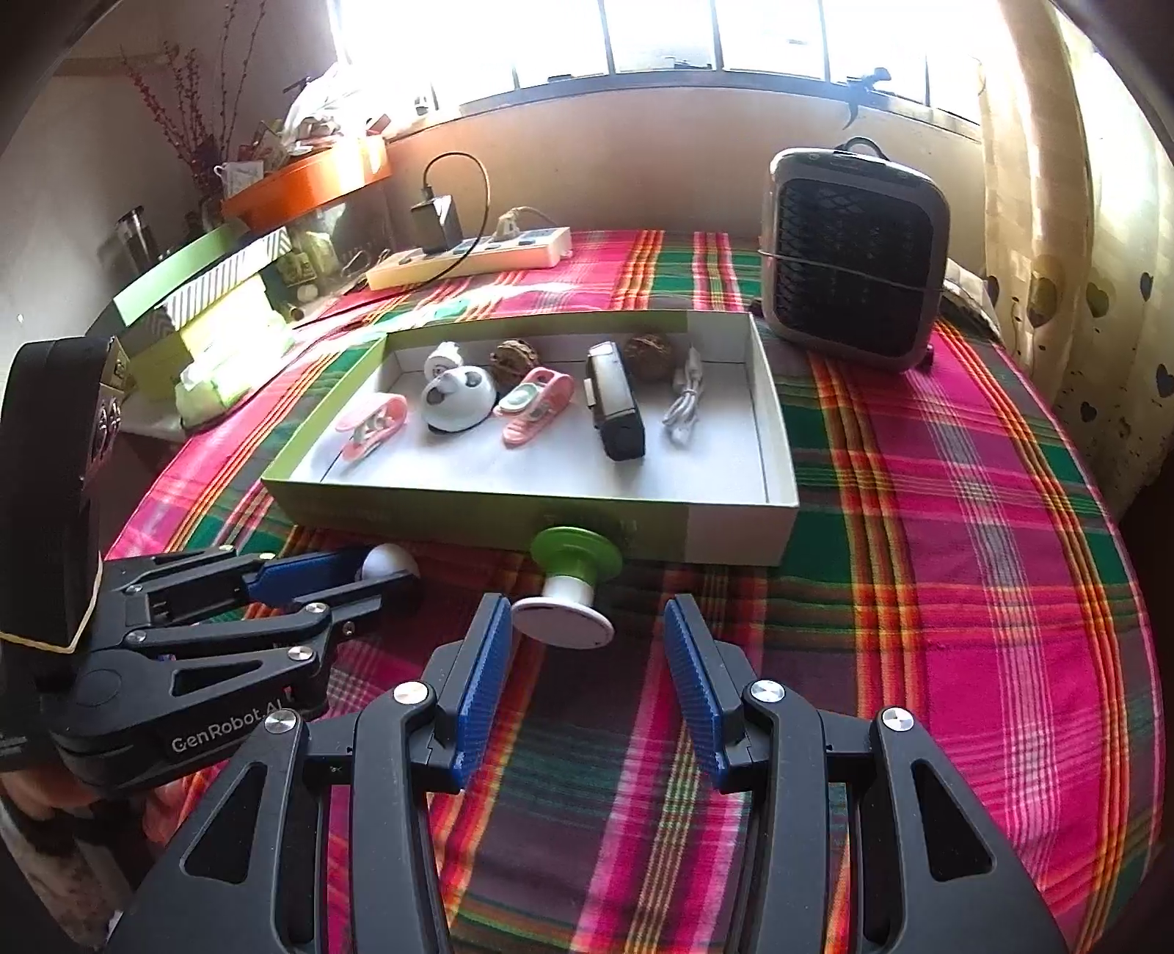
Taking its longest dimension, the pink-and-mint clip at (x=544, y=392) measures about 4.5 centimetres.
In the depth comparison of the pink-and-mint clip at (x=544, y=392) and the green-topped white spool at (x=577, y=558), the closer one is the green-topped white spool.
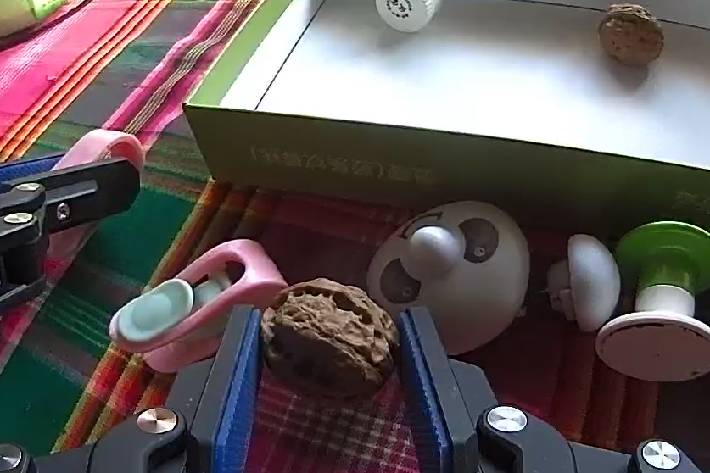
In the depth comparison of the white round toy at (x=656, y=342) and the pink clip at (x=193, y=338), the closer one is the white round toy.
